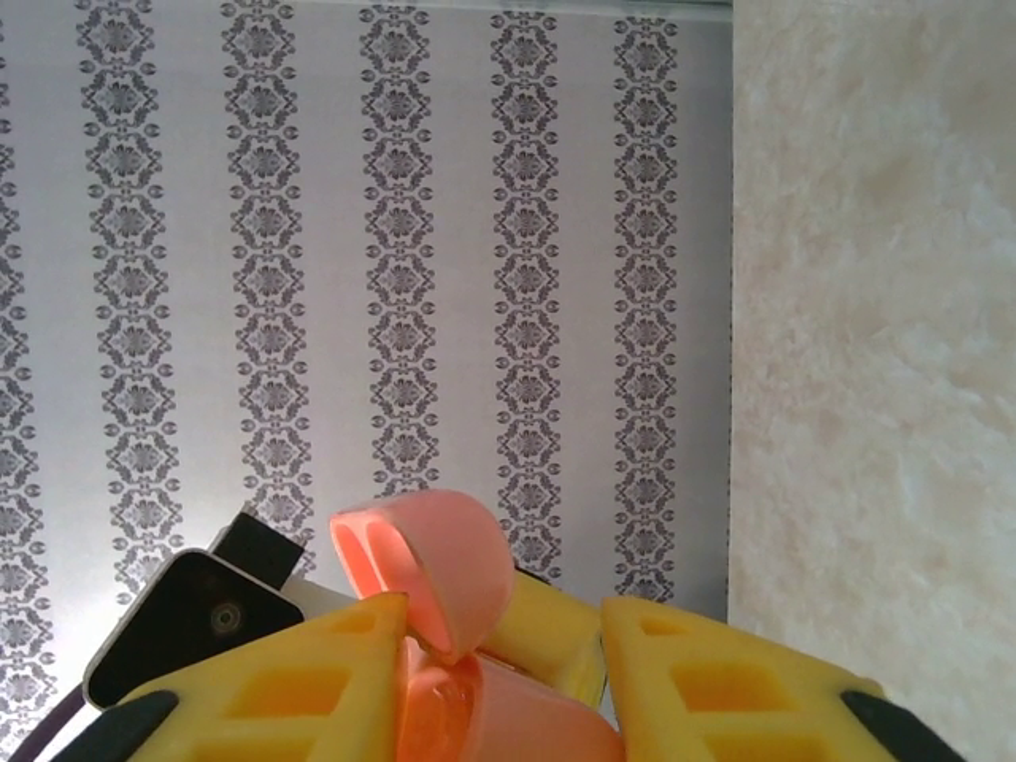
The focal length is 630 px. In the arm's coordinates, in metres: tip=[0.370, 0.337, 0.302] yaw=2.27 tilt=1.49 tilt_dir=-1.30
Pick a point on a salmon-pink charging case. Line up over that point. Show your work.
Salmon-pink charging case: pixel (432, 546)
Where the gripper would land: (512, 623)
Offset right in the image: about 0.002 m
Offset up in the image: about 0.012 m
Image right, in the arm's axes = (cos(yaw), sin(yaw)) = (cos(2.27), sin(2.27)) = (-0.644, 0.765)
Image up, in the arm's axes = (-sin(yaw), cos(yaw)) = (-0.765, -0.644)
Move = offset right * image right + offset up * image up = 0.002 * (-0.644, 0.765) + 0.012 * (-0.765, -0.644) = (-0.010, -0.006) m
Goal = tip + move = (0.370, 0.337) + (-0.010, -0.006) = (0.360, 0.331) m
Distance to move = sqrt((-0.010)^2 + (-0.006)^2) = 0.012 m
Lined up already (within 0.02 m)? 0.012 < 0.02, so yes
